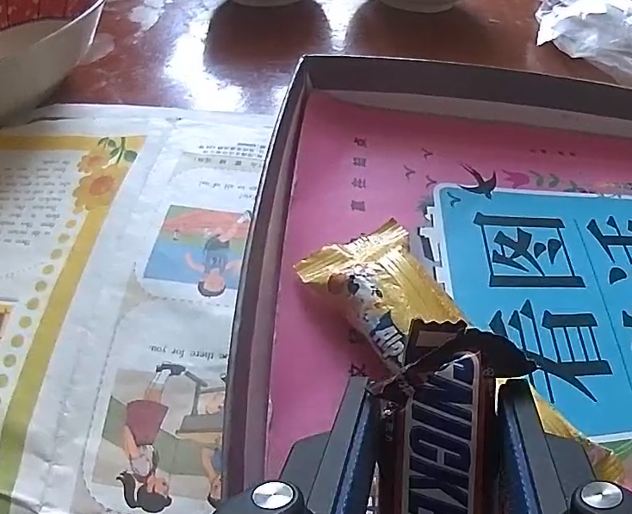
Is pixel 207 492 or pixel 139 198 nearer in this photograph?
pixel 207 492

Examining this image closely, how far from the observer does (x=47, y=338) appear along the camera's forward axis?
17.8 centimetres

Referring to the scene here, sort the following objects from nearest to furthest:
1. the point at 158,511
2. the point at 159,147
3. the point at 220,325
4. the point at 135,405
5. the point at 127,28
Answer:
the point at 158,511
the point at 135,405
the point at 220,325
the point at 159,147
the point at 127,28

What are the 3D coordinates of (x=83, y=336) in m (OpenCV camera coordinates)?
(-0.086, 0.028, 0.179)

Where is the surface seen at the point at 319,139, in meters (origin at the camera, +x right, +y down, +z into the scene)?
(0.000, -0.050, 0.224)

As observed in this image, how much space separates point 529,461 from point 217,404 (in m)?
0.106

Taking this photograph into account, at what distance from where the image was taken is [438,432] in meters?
0.101

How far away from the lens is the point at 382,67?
233 mm

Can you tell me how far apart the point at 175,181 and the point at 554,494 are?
0.664ft

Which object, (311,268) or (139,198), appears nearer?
(311,268)

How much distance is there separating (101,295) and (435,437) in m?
0.141

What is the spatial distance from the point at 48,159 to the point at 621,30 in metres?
0.350

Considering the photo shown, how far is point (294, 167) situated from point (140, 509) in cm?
13.6

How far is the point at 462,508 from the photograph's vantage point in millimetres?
92

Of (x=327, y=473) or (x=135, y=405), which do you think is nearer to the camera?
(x=327, y=473)

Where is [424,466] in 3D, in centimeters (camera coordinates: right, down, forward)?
(2.0, 4.1, 9.7)

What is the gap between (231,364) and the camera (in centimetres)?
12.7

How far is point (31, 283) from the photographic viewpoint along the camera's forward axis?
0.195 metres

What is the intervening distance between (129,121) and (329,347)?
0.178 meters

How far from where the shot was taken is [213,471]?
0.148m

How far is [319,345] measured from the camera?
164 mm

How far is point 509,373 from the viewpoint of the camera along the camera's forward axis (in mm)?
108

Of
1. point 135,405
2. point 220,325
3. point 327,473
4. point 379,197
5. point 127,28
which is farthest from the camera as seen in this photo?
point 127,28
